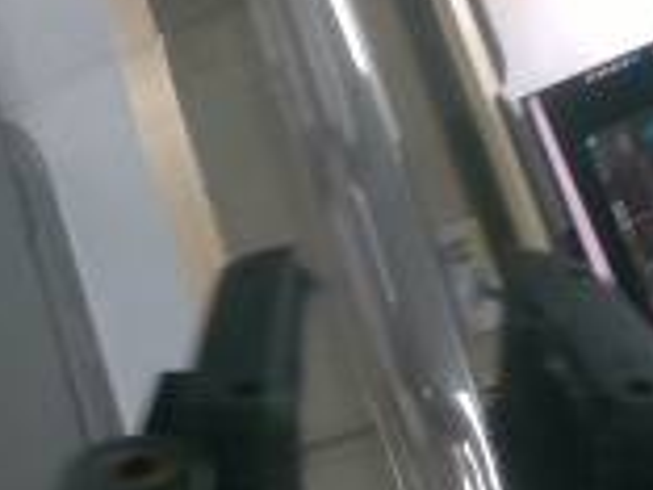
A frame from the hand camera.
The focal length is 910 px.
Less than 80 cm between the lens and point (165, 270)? Yep
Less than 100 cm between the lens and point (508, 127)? Nope
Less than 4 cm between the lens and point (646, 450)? Nope
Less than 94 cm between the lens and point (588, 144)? Nope
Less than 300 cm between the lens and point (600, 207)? Yep
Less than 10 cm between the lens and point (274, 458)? Yep
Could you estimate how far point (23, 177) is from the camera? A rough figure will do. It's 30 cm away.
